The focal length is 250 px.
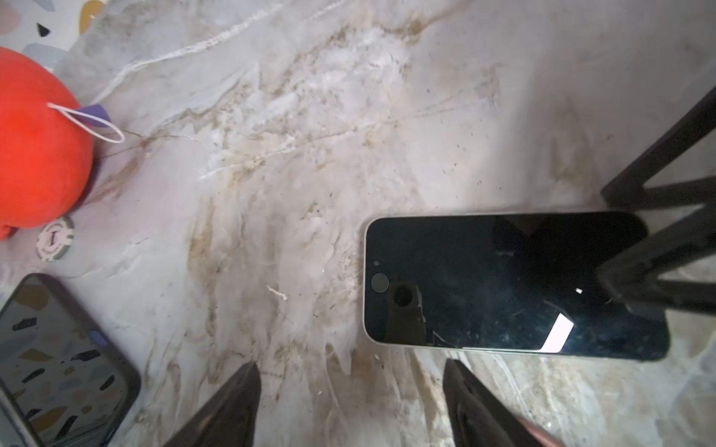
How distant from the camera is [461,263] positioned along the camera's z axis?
148mm

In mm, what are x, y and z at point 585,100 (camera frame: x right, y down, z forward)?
(144, -78, 157)

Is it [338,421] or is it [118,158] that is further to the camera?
[118,158]

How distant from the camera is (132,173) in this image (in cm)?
23.0

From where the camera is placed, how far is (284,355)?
16.2cm

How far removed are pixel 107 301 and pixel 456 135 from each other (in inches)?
11.53

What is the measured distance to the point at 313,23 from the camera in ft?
0.730

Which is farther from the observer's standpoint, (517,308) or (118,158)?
(118,158)

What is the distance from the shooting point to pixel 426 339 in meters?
0.145

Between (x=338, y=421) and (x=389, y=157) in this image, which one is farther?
(x=389, y=157)

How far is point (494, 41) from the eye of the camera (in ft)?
0.590

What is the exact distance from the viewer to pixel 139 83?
0.257 m

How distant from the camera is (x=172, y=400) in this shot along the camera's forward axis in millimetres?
172

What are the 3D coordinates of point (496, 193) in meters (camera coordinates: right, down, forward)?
(0.089, -0.024, 0.156)

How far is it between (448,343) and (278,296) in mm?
110

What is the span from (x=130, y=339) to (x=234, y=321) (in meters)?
0.089

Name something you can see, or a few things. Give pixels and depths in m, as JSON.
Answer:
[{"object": "small round chip", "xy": [55, 239], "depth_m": 0.229}, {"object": "phone", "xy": [504, 282], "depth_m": 0.141}]

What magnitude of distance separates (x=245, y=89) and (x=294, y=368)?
0.217 m
